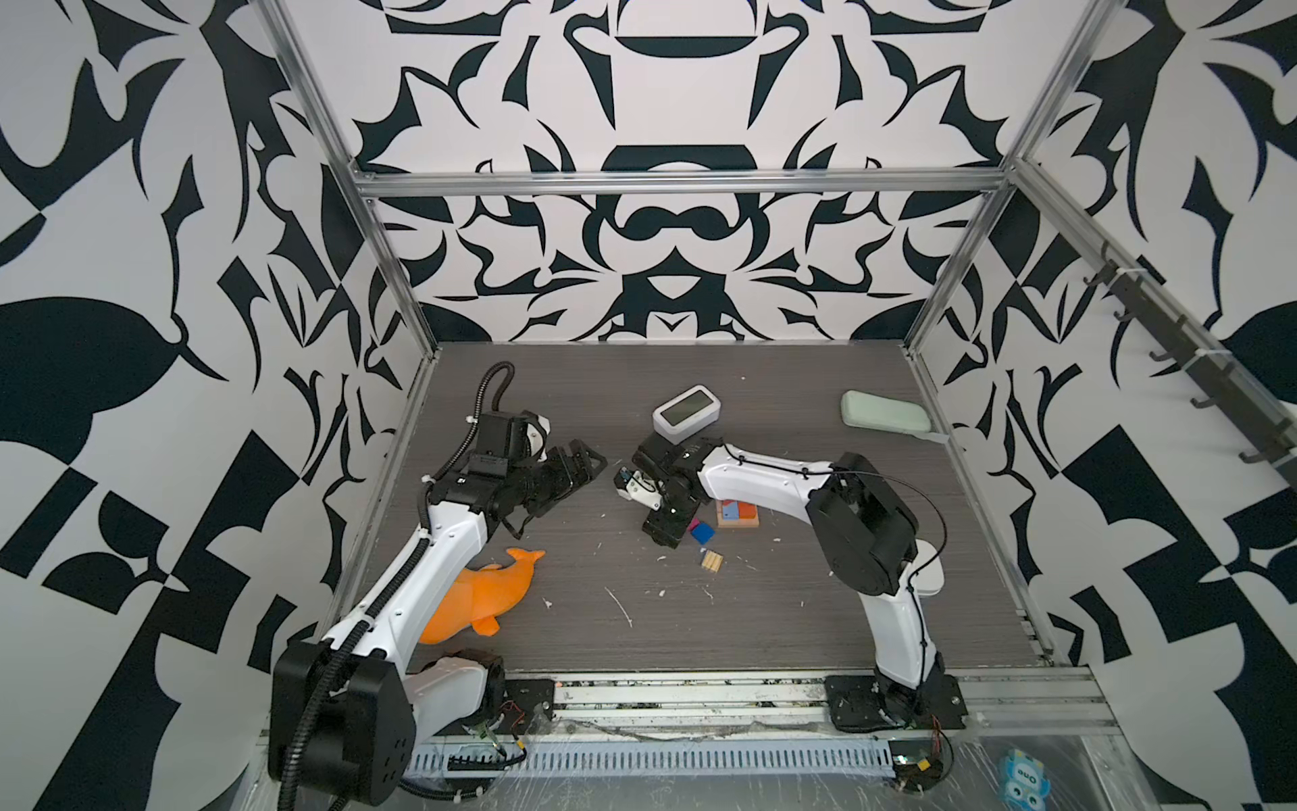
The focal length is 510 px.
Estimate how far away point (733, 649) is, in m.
0.808
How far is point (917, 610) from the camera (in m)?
0.601
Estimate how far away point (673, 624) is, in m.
0.834
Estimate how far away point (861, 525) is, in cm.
55.6
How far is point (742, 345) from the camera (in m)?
1.276
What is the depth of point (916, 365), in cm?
125.8
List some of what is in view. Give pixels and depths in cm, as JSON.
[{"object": "small natural wood cube", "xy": [711, 561], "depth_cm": 88.3}, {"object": "pale green case", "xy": [860, 409], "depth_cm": 108.3}]
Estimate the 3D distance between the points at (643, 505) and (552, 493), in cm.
18.0
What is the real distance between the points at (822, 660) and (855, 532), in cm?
39.4
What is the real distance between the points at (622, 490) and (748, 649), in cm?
32.0
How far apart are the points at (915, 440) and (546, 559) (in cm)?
77.0
